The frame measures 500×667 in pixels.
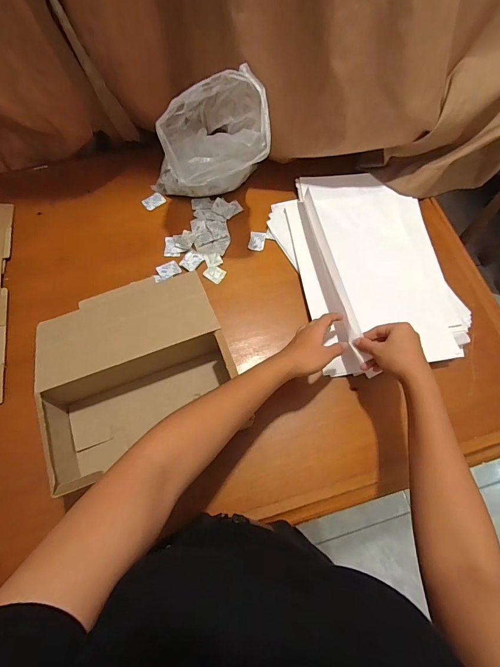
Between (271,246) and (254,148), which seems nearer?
(254,148)

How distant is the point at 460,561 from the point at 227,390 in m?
0.269

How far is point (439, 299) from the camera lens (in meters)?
0.624

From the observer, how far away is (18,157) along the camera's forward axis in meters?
0.743

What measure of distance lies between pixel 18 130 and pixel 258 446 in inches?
29.96

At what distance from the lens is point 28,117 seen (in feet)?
2.123

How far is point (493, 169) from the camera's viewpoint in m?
0.759

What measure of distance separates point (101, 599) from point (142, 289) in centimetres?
46.3

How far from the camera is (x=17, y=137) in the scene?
27.56 inches

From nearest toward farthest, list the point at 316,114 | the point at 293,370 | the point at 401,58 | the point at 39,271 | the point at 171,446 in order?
the point at 171,446
the point at 293,370
the point at 401,58
the point at 316,114
the point at 39,271

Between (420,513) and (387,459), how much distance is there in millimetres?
178

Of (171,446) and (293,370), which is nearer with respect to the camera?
(171,446)

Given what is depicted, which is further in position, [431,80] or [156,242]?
[156,242]

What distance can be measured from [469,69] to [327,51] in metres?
0.280

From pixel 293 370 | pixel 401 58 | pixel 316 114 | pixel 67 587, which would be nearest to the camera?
pixel 67 587

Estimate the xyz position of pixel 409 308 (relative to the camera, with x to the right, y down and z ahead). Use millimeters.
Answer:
(280, -45, 627)

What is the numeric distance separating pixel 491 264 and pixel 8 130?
1736mm

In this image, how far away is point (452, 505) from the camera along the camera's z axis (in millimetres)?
364

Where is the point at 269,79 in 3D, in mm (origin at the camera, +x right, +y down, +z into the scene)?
(28, -380, 525)

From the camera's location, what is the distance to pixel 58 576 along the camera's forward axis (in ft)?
0.640

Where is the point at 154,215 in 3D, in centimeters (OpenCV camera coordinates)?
(-19.1, -23.5, 69.4)

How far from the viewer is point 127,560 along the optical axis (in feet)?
0.752

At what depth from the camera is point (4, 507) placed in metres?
0.522
